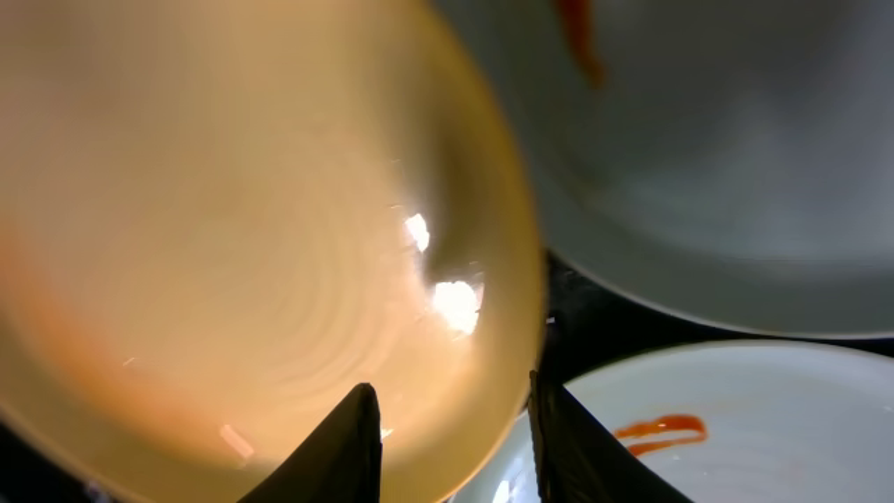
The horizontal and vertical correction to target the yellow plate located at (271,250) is 52 millimeters left and 14 millimeters up.
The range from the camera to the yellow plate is 137 millimeters.
